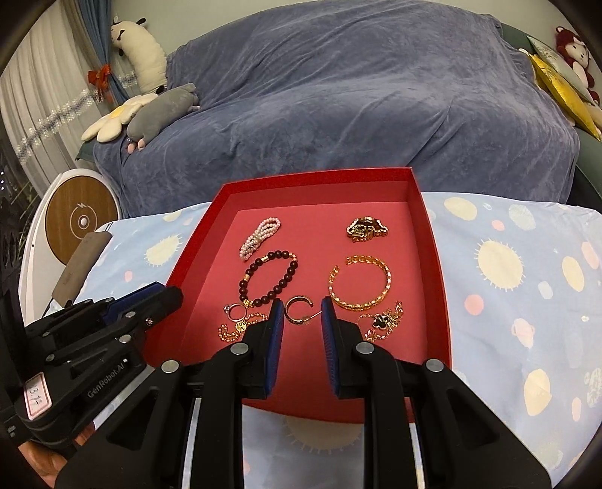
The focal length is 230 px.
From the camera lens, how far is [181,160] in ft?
2.509

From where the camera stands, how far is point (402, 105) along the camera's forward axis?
0.537 m

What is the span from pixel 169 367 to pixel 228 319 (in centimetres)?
15.7

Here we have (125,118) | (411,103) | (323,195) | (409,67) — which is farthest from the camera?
(125,118)

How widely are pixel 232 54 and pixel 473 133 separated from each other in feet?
3.957

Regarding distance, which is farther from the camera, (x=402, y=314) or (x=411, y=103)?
(x=411, y=103)

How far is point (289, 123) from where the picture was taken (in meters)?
0.631

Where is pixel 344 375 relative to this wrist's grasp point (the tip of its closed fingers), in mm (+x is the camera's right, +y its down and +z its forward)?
(13, 7, -62)

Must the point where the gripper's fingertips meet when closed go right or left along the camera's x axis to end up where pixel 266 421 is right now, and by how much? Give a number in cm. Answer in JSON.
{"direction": "left", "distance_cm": 2.8}

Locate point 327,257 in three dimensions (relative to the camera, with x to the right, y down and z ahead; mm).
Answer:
(28, 13, 238)

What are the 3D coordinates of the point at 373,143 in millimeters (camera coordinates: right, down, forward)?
(208, -291, 601)

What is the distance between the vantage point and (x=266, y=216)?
302 millimetres

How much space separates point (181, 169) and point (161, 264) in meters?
0.651

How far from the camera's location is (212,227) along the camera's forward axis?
0.271m

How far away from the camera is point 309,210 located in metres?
0.289

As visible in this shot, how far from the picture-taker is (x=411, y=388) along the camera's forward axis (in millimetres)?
62

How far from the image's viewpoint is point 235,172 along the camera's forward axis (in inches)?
29.81

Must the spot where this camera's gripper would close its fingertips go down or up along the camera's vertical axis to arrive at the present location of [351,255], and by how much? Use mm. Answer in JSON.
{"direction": "up", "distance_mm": 25}

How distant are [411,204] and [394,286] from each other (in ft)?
0.330

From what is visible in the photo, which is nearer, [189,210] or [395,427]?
[395,427]

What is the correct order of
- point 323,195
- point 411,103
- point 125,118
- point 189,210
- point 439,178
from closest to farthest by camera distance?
point 323,195
point 189,210
point 411,103
point 439,178
point 125,118

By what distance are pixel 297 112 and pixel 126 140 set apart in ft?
3.034

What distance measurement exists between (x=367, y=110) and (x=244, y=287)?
0.593 meters

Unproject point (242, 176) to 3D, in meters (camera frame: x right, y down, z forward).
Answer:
(-0.205, -0.236, 0.764)

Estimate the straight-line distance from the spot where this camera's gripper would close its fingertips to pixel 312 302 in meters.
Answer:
0.081

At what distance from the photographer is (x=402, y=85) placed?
0.608 m

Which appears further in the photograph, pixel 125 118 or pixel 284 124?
pixel 125 118
